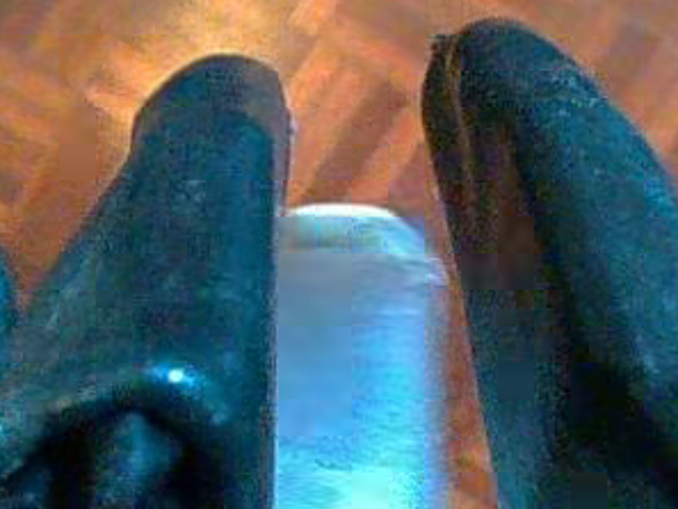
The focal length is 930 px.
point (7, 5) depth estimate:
0.65 meters
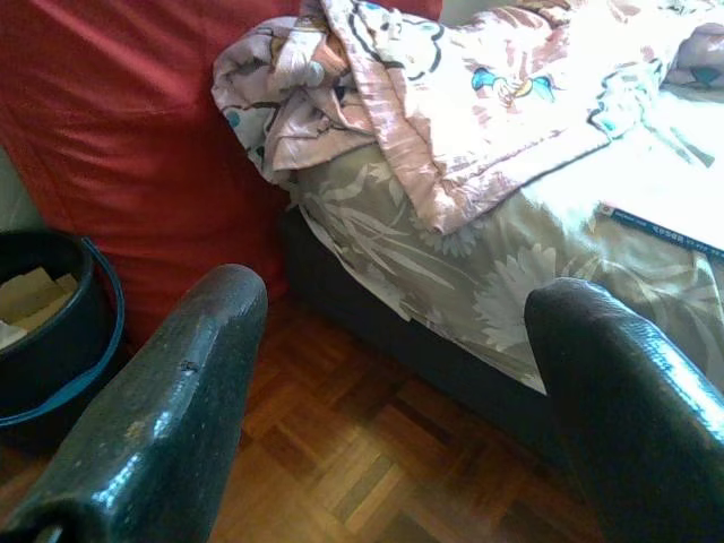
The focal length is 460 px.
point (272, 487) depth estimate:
0.71 meters
